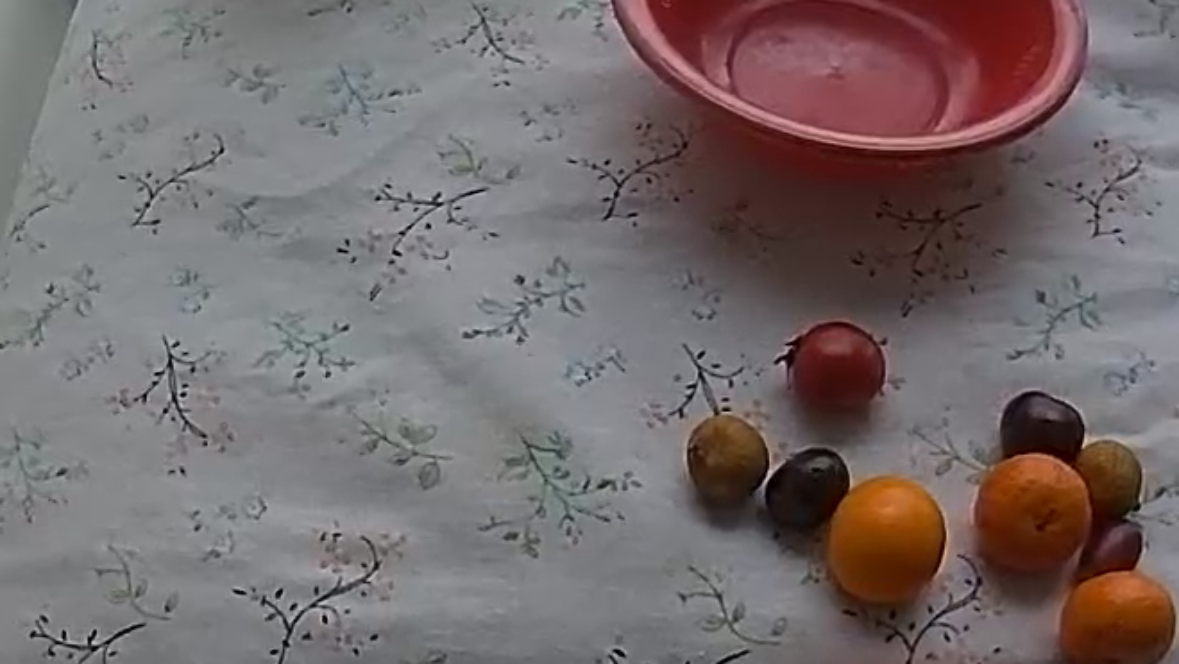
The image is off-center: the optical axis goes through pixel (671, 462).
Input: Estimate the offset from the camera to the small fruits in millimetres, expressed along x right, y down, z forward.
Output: (75, 40, 335)
